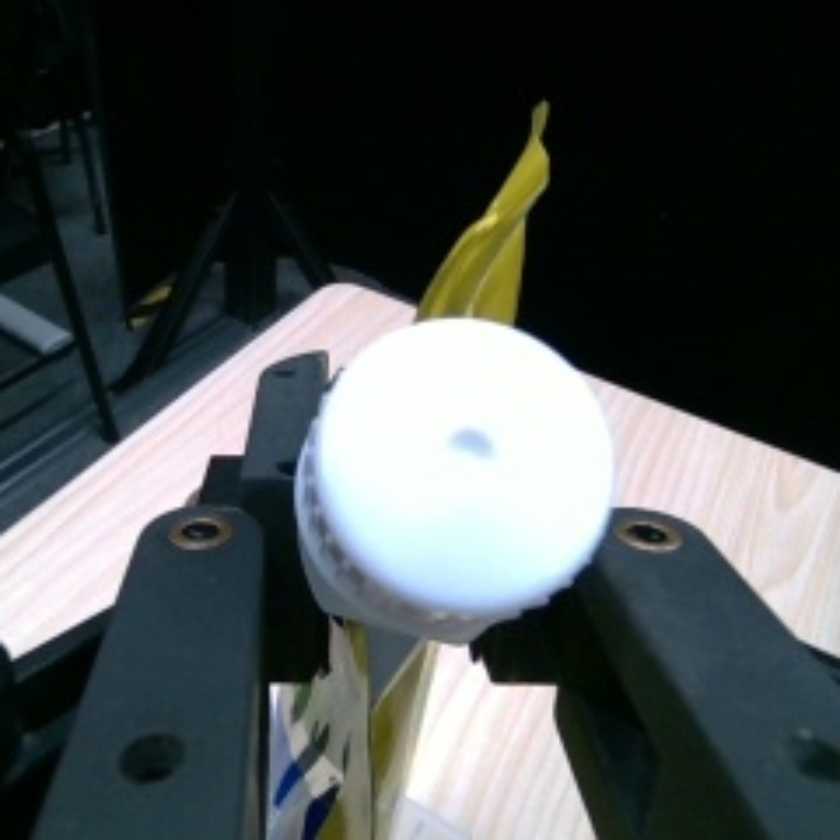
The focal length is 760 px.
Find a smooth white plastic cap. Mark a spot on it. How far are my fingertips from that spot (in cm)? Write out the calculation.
Where the fingertips would meet: at (401, 463), depth ≈ 11.2 cm
Smooth white plastic cap: at (453, 470), depth ≈ 7.2 cm
Forward = object depth - fingertip depth = 7.2 - 11.2 = -4.0 cm
Right of the fingertips ≈ 0.1 cm
Down from the fingertips ≈ -0.2 cm
Total distance = √(forward² + right² + down²) = √((-4.0)² + 0.1² + (-0.2)²) = 4.0 cm
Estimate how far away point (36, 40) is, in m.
0.999
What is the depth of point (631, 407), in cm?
50.7
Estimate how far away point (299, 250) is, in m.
1.456
